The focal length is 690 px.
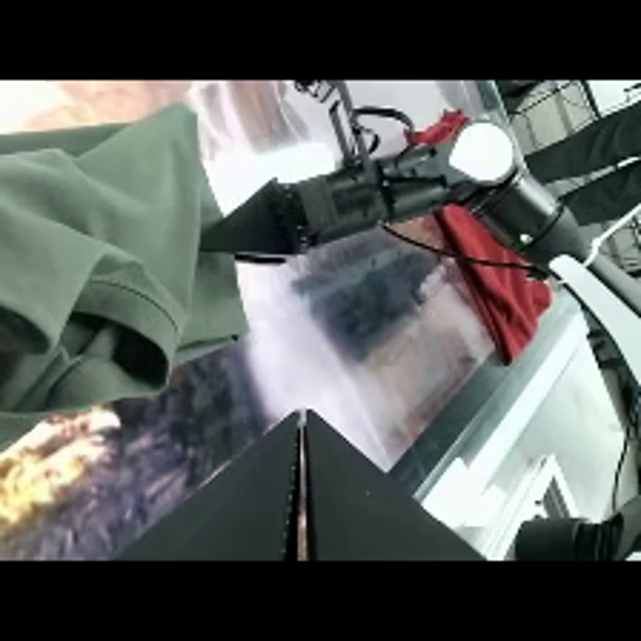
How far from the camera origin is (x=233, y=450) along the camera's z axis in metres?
0.575

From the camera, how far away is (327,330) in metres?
0.700

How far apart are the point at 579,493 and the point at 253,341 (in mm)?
697

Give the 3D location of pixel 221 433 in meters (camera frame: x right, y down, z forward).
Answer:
(-0.064, 0.085, 0.570)

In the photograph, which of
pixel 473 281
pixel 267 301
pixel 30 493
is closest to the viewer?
pixel 30 493

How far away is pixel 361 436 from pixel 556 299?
617mm

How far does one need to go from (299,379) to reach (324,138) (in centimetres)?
28.5

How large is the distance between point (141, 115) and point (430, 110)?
0.525m

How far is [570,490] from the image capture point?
1046 millimetres

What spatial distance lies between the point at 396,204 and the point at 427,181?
0.030 meters

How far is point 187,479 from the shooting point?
1.757ft

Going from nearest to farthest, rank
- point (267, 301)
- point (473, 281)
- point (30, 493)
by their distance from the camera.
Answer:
1. point (30, 493)
2. point (267, 301)
3. point (473, 281)

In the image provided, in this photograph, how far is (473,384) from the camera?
2.940 ft

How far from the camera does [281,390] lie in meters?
0.633

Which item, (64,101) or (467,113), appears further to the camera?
(467,113)

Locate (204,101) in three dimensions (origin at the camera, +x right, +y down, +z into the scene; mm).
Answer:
(-87, -212, 634)

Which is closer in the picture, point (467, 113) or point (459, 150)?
point (459, 150)

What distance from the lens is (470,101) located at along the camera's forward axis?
108.0cm

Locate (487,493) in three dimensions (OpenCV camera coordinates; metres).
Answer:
(0.237, 0.204, 0.863)

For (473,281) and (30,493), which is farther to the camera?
(473,281)

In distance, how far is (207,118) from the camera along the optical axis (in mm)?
631

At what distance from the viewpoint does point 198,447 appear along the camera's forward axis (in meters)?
0.549

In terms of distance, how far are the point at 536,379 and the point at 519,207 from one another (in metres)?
0.541
